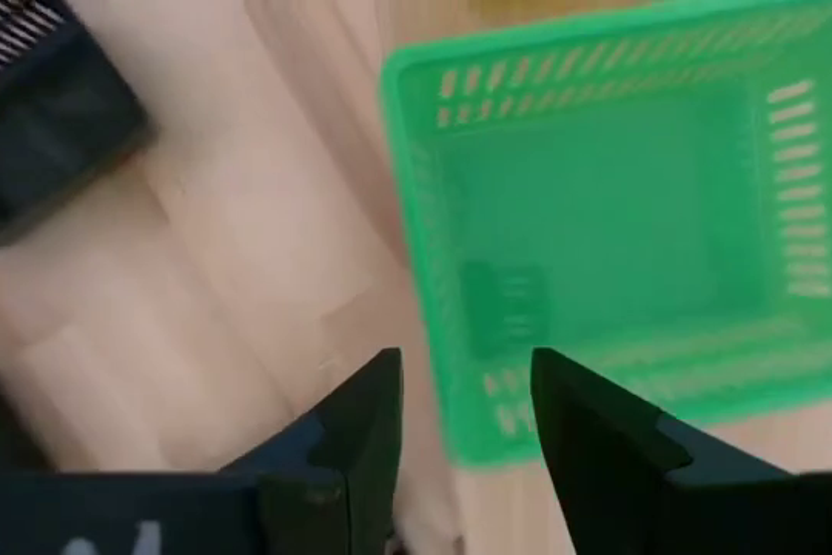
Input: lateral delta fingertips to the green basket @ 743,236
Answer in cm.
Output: right by 11.7
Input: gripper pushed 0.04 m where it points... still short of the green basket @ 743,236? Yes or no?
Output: Yes.
